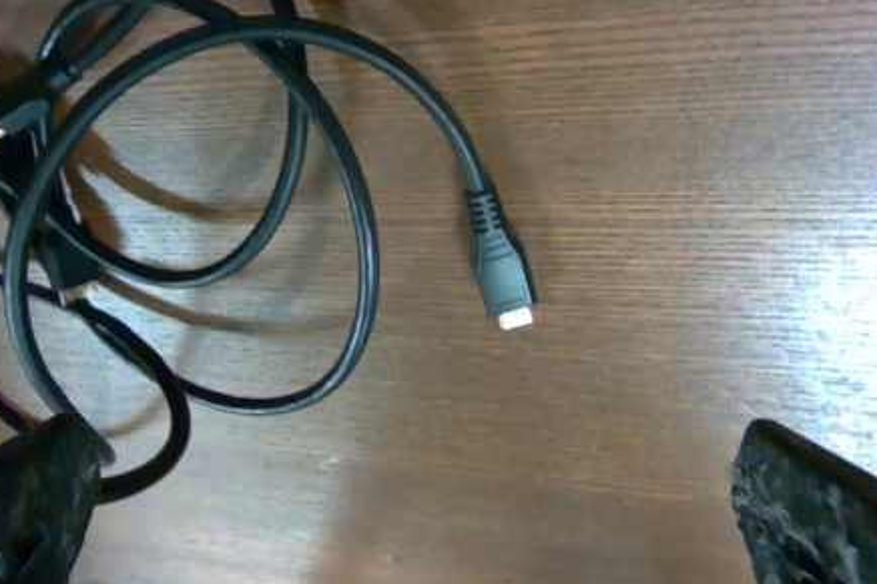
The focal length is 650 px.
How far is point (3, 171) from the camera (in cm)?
19.9
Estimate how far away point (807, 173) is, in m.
0.162
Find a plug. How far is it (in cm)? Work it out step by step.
Location: (502, 277)
Edges: (481, 190), (515, 326)
Size in pixels = sqrt((515 - 481)^2 + (326 - 190)^2) = 140 px
Real size: about 4.1 cm
Distance from the camera = focal length * real size / size in pixels = 650 * 4.1 / 140 = 19.0 cm
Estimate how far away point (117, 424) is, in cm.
28.0
